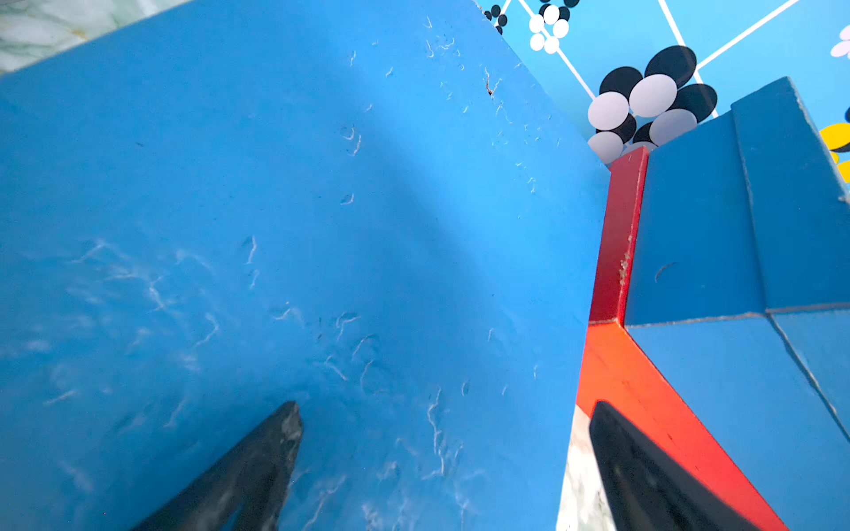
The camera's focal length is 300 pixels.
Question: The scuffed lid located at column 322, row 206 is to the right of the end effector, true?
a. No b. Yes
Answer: a

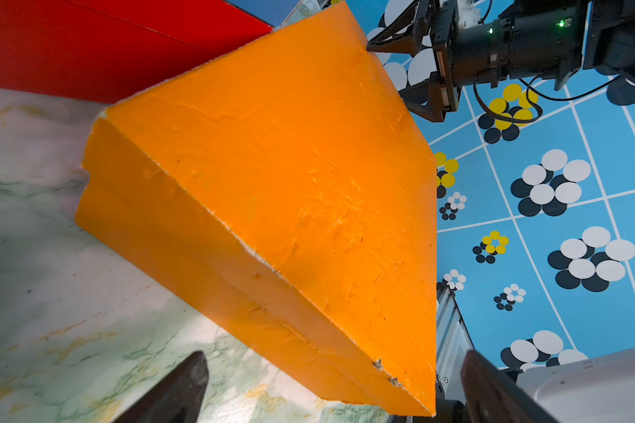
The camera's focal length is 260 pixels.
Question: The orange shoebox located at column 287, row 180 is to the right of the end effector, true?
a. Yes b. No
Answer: b

